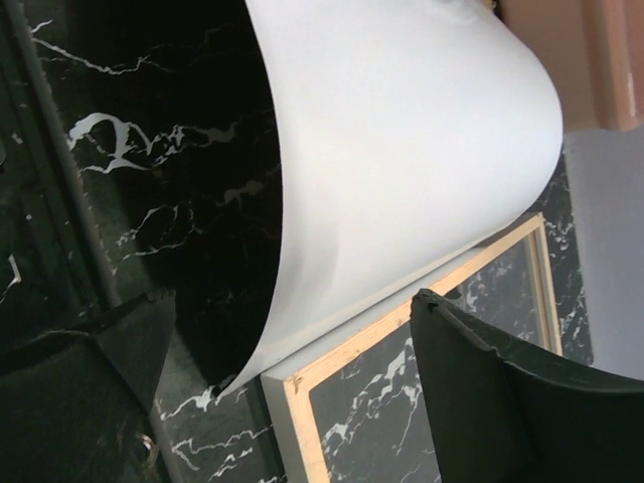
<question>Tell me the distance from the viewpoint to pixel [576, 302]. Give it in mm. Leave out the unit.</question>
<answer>689</answer>
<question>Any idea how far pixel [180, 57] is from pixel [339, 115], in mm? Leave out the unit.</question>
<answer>107</answer>
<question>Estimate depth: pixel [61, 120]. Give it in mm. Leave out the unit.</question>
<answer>182</answer>
